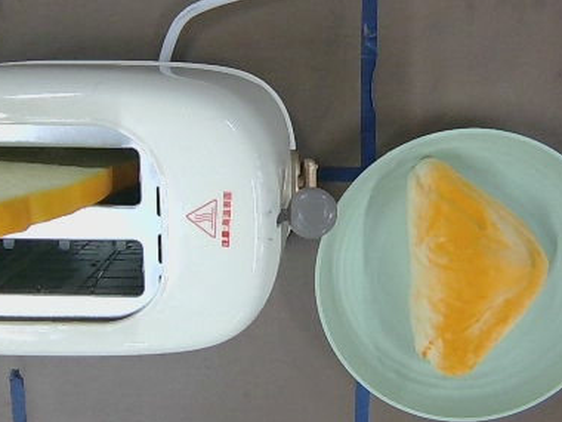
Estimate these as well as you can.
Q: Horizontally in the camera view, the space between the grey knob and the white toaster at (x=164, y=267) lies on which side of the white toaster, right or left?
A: right
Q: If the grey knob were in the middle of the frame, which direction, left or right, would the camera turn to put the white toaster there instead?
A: left
